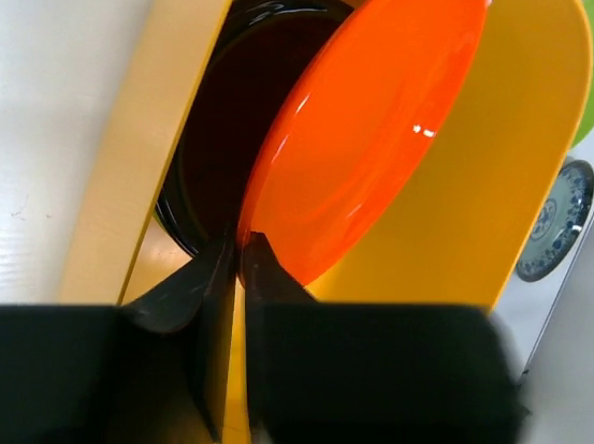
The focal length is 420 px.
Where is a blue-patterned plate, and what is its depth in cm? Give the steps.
Position in the image: (566, 207)
Edge pixels: (531, 281), (588, 164)
Size in the image = √((588 − 531)² + (281 − 164)²) = 130 px
True size ≈ 15.2 cm
Depth = focal length × true size / size in the image = 420 × 15.2 / 130 = 49.1 cm
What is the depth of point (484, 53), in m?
0.233
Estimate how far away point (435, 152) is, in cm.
26.9
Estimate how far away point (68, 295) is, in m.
0.206
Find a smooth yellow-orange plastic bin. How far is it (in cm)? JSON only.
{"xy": [447, 240], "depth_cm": 25.4}
